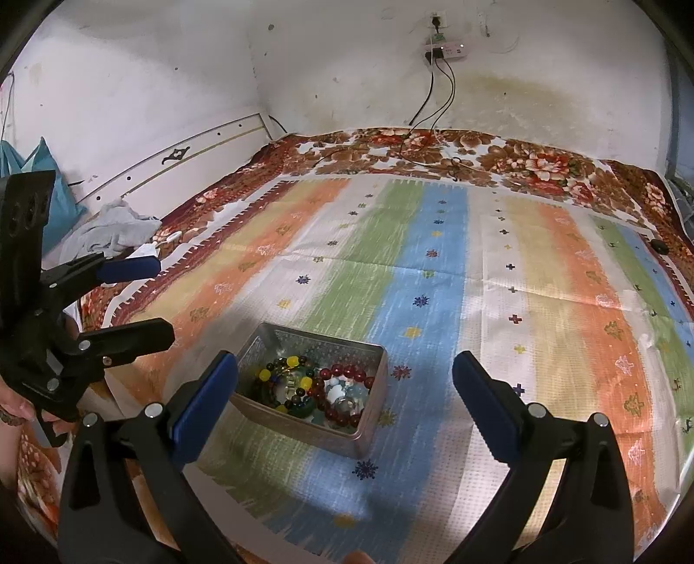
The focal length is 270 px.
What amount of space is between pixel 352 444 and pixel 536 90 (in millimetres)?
1266

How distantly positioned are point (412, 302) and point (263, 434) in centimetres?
26.0

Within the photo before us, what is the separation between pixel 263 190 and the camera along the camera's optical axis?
83.3 cm

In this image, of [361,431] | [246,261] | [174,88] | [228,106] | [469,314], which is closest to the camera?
[361,431]

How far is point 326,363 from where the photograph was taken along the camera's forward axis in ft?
0.93

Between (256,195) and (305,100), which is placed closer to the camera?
(256,195)

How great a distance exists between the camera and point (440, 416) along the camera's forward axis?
9.09 inches

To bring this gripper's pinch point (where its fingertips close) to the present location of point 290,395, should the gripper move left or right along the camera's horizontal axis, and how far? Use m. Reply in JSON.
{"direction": "left", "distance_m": 0.063}

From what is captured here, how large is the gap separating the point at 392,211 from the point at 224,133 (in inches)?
39.10

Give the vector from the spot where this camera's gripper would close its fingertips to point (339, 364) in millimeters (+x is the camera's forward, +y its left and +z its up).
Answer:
(148, 9, -53)

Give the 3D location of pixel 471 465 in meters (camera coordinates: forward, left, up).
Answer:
(0.183, -0.115, -0.171)

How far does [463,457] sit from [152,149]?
1.26 meters

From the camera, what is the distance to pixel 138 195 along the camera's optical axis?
2.432ft

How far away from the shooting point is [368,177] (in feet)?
2.56

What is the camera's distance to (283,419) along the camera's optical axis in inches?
7.63

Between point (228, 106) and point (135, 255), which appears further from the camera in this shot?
point (228, 106)

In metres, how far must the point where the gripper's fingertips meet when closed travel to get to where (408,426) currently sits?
0.16

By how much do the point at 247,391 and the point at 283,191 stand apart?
26.37 inches

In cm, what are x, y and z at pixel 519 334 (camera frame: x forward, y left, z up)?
(29.3, -22.8, -7.0)

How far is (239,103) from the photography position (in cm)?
107.8

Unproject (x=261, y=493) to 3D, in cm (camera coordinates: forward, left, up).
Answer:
(19.0, 8.4, -20.9)

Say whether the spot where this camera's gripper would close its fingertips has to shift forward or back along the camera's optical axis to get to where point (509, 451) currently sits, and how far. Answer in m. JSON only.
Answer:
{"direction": "back", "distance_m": 0.072}

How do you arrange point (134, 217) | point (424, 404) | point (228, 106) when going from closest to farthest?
1. point (424, 404)
2. point (134, 217)
3. point (228, 106)

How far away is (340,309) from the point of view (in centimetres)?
37.8

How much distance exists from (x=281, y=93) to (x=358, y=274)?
127.3 centimetres

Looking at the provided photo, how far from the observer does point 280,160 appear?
3.479 ft

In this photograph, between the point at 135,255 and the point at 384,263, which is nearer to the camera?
the point at 384,263
